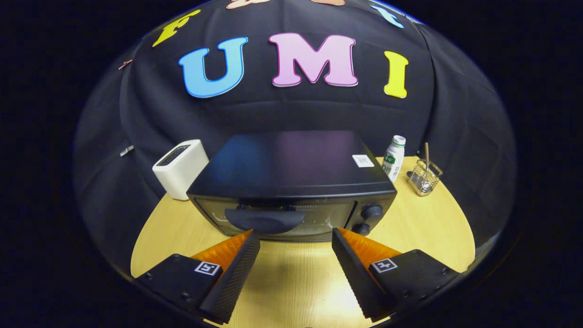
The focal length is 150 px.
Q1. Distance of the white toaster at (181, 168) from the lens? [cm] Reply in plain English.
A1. Close to 37.7cm.

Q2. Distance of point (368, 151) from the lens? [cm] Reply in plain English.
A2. Close to 26.9cm.

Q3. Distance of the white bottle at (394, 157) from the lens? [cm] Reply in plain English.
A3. Close to 34.9cm.

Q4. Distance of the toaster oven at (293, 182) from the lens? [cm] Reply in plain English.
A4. Close to 20.5cm.

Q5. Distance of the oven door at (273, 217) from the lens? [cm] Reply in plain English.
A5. Close to 17.1cm.

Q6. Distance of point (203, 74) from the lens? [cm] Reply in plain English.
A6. Close to 45.4cm.

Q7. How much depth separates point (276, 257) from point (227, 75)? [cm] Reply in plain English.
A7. 22.0cm.

